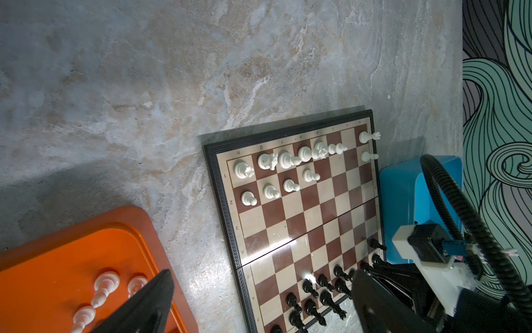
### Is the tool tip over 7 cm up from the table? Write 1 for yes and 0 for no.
1

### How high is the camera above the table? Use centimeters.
23.1 cm

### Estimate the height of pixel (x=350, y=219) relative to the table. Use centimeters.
1.6 cm

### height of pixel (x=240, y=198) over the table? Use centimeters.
1.7 cm

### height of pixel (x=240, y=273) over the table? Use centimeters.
1.7 cm

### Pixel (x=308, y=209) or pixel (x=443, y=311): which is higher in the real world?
Pixel (x=443, y=311)

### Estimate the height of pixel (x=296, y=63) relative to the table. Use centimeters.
0.0 cm

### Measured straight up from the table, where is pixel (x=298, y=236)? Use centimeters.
1.6 cm

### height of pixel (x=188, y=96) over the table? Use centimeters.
0.0 cm

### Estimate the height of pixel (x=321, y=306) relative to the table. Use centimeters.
1.6 cm

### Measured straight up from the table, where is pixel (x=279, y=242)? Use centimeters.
1.6 cm

